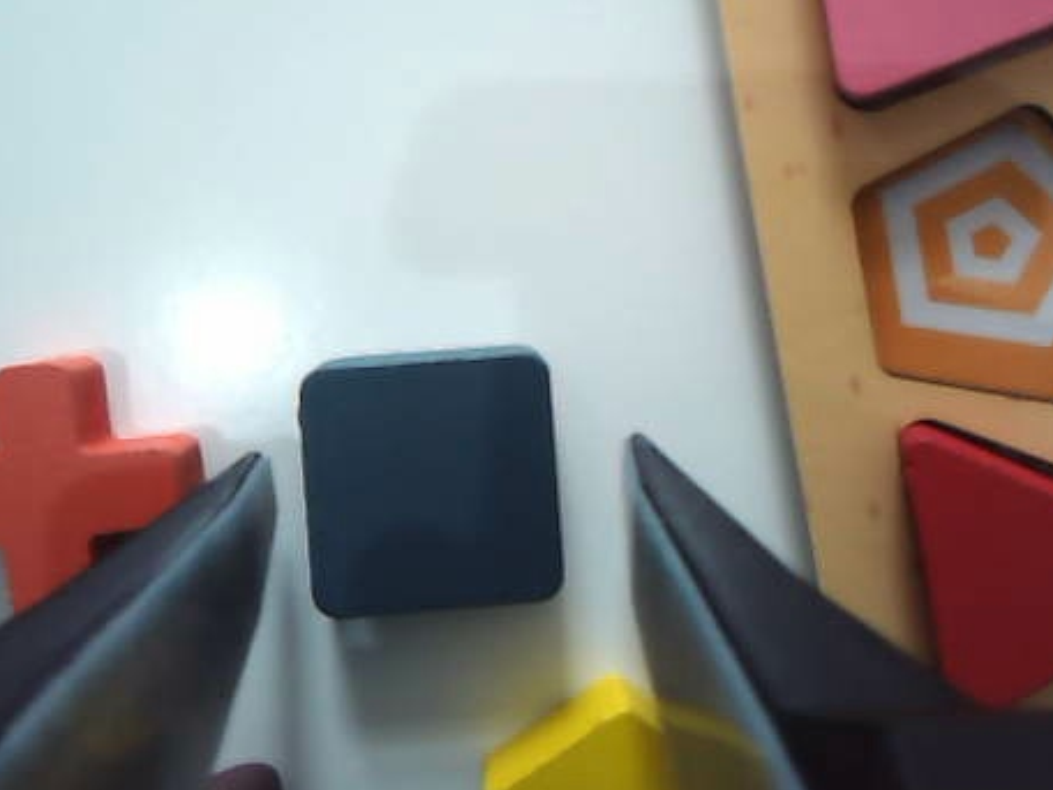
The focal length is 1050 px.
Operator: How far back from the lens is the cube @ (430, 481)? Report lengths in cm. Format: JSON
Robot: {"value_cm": 13.4}
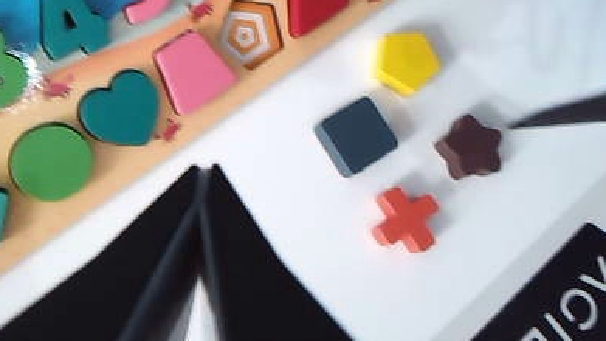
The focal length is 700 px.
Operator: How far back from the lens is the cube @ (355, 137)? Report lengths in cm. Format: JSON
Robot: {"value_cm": 35.7}
